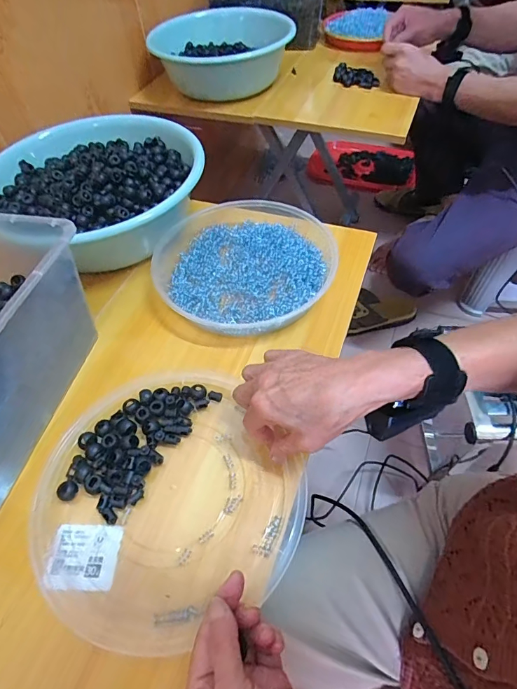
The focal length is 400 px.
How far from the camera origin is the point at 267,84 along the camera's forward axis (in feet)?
3.002

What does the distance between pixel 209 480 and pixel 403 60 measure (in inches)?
32.75

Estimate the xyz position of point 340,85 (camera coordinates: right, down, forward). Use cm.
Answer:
(17.2, -54.3, 83.4)

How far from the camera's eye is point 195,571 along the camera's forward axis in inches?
12.80

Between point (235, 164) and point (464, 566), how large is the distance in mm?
1478

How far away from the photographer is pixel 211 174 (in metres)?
1.520

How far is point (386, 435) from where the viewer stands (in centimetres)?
34.3

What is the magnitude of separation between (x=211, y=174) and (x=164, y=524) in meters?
1.424

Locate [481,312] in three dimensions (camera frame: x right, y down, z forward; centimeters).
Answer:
(60.2, -8.6, 107.6)

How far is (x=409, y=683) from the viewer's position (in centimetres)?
31.4

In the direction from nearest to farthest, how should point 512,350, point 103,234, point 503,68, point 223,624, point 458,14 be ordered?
point 223,624 < point 512,350 < point 103,234 < point 458,14 < point 503,68

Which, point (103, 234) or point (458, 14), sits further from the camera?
point (458, 14)

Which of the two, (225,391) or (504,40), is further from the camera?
(504,40)

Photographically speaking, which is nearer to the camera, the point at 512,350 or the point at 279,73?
the point at 512,350

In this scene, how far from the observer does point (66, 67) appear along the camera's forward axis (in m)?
0.802

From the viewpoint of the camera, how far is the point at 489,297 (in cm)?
104.4

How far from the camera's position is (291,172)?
3.718ft

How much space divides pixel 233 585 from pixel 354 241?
1.529ft

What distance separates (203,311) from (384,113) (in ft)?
2.299

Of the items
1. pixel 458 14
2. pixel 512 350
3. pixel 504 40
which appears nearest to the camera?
pixel 512 350

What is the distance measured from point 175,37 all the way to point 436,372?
3.285ft

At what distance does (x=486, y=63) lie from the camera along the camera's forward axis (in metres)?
1.207

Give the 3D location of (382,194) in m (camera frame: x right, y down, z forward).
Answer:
(0.423, -0.511, 1.357)
